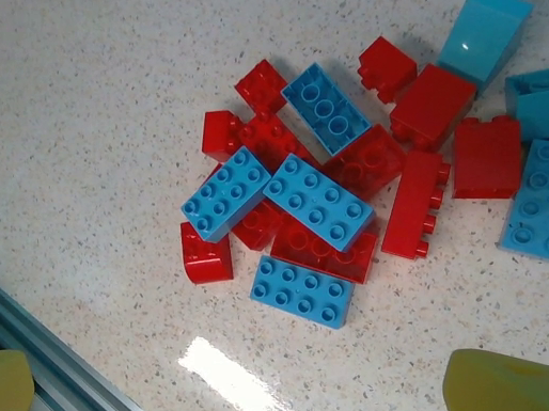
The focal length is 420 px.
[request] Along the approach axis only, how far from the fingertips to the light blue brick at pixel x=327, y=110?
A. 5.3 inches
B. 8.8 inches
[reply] B
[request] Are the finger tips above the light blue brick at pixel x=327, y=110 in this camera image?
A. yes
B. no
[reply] B
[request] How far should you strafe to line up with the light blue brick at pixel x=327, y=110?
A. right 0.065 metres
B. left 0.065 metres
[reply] A
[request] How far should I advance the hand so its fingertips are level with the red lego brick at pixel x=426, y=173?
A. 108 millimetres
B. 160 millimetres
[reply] B
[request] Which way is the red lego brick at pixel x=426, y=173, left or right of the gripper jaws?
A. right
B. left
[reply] A
